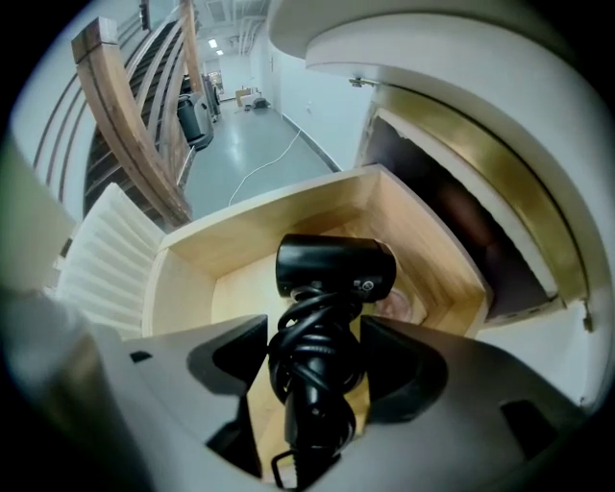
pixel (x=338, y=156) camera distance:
101.7 centimetres
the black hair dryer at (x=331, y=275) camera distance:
12.7 centimetres
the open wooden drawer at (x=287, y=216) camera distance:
17.1 centimetres
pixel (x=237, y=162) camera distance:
116.2 centimetres
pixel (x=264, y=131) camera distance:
152.0 centimetres
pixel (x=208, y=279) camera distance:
17.6 centimetres
